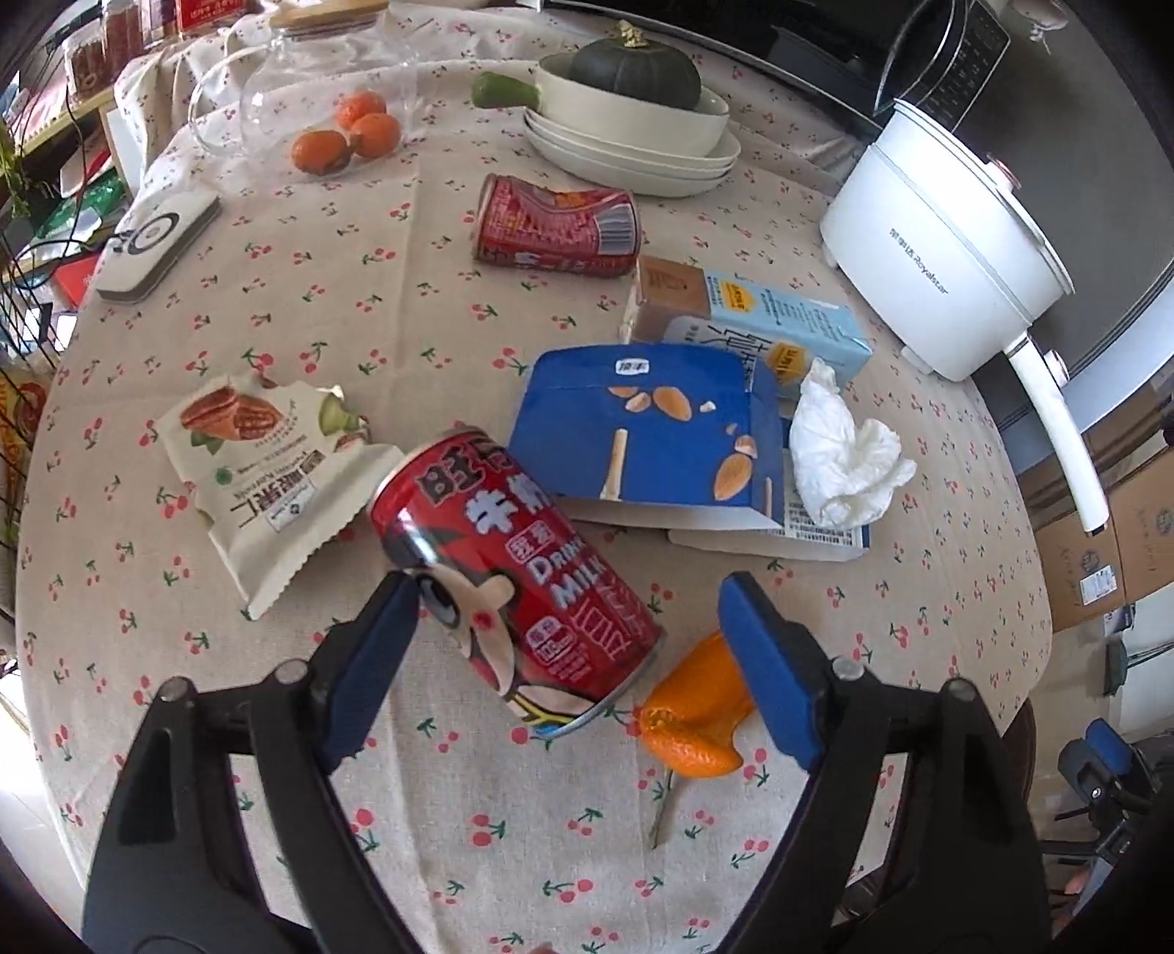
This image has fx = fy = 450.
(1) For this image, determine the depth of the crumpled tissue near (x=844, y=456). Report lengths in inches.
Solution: 5.6 in
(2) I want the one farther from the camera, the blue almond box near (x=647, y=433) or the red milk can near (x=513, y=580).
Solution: the blue almond box
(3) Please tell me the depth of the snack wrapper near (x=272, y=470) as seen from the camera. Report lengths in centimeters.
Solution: 14.1 cm
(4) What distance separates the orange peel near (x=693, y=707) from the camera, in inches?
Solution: 5.1 in
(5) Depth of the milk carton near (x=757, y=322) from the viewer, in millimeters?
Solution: 172 mm
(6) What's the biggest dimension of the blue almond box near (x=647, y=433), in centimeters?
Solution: 10.5 cm
